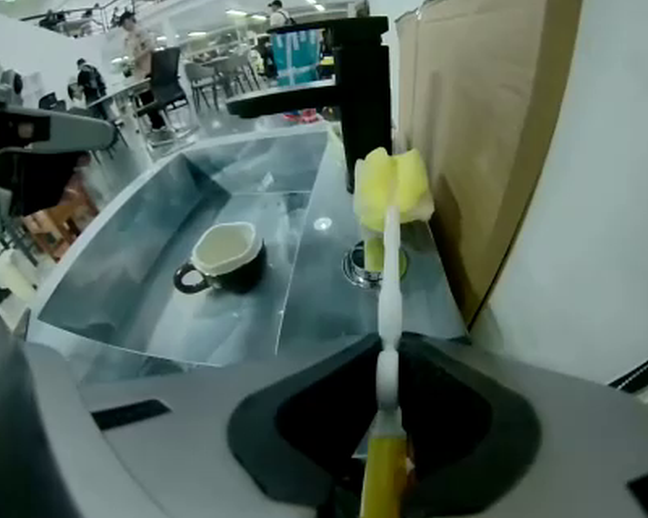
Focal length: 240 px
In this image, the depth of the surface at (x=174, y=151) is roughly 49.7 cm.
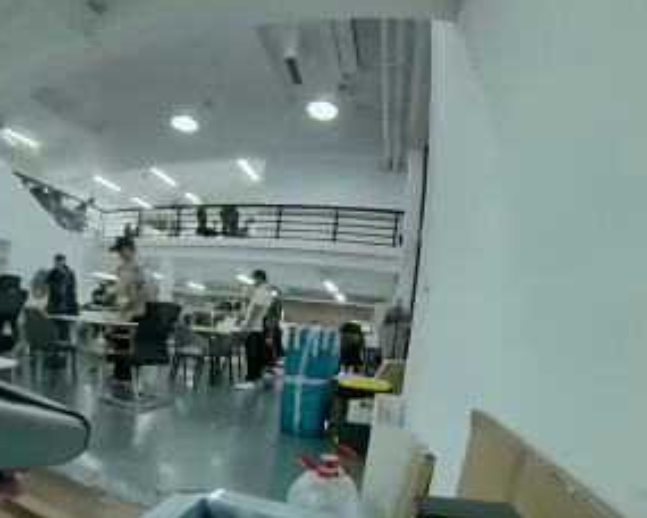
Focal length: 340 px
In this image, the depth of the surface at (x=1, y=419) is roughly 10.2 cm.
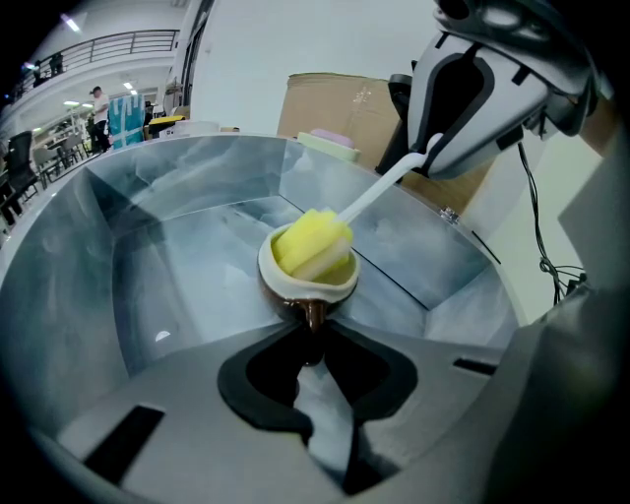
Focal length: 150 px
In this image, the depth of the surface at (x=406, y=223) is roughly 19.2 cm.
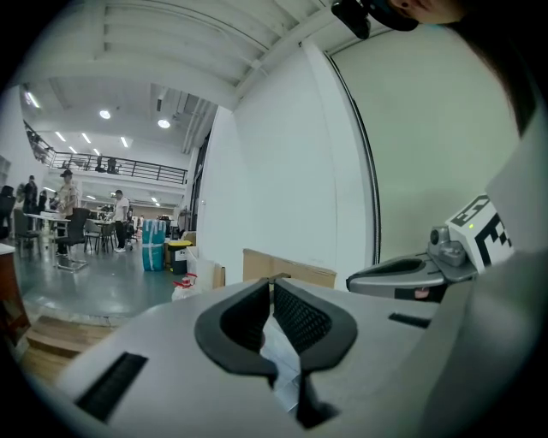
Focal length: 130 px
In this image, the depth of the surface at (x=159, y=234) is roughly 196.0 cm.
